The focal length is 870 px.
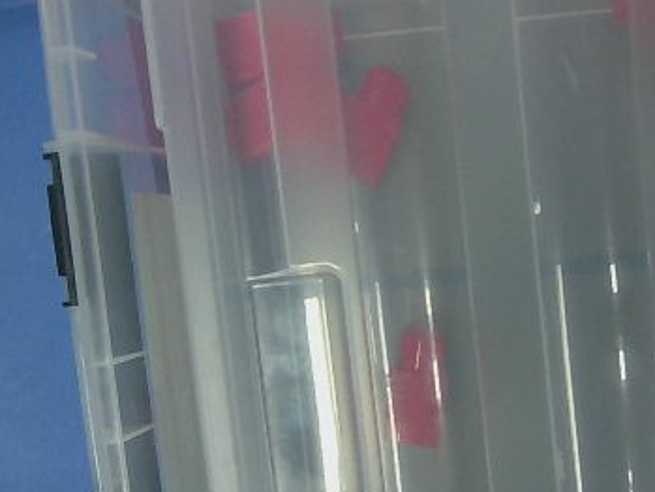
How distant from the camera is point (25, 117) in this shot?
1.595ft

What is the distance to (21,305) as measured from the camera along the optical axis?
488 mm

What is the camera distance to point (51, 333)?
0.486 meters

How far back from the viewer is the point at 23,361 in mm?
488

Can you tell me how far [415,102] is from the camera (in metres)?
0.272

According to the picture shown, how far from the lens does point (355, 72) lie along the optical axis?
0.904 feet
